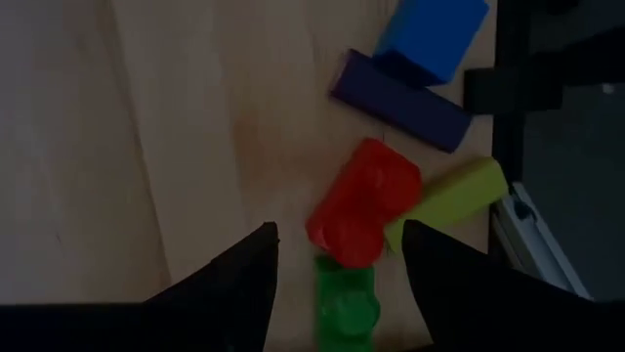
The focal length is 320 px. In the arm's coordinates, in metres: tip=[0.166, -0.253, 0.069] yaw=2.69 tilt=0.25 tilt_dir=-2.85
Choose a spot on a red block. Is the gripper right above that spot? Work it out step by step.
Red block: at (374, 194)
Where the gripper would land: (309, 189)
Error right in the picture ≈ 0.026 m
Error up in the picture ≈ 0.004 m
Picture right, in the arm's axes = (cos(yaw), sin(yaw)) = (cos(2.69), sin(2.69)) = (-0.900, 0.436)
Picture up, in the arm's axes = (-sin(yaw), cos(yaw)) = (-0.436, -0.900)
Move = error right · picture right + error up · picture up = 0.026 · (-0.900, 0.436) + 0.004 · (-0.436, -0.900) = (-0.025, 0.008) m
New position = tip + move = (0.166, -0.253) + (-0.025, 0.008) = (0.141, -0.245) m
Length of the move = √((-0.025)² + 0.008²) = 0.026 m
Lined up (within 0.02 m)? 0.026 ≥ 0.02, so no
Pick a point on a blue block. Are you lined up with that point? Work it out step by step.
Blue block: at (433, 27)
Where the gripper would land: (309, 189)
Error right in the picture ≈ 0.049 m
Error up in the picture ≈ 0.078 m
Picture right, in the arm's axes = (cos(yaw), sin(yaw)) = (cos(2.69), sin(2.69)) = (-0.900, 0.436)
Picture up, in the arm's axes = (-sin(yaw), cos(yaw)) = (-0.436, -0.900)
Move = error right · picture right + error up · picture up = 0.049 · (-0.900, 0.436) + 0.078 · (-0.436, -0.900) = (-0.078, -0.049) m
New position = tip + move = (0.166, -0.253) + (-0.078, -0.049) = (0.088, -0.302) m
Length of the move = √((-0.078)² + (-0.049)²) = 0.092 m
Lined up (within 0.02 m)? 0.092 ≥ 0.02, so no
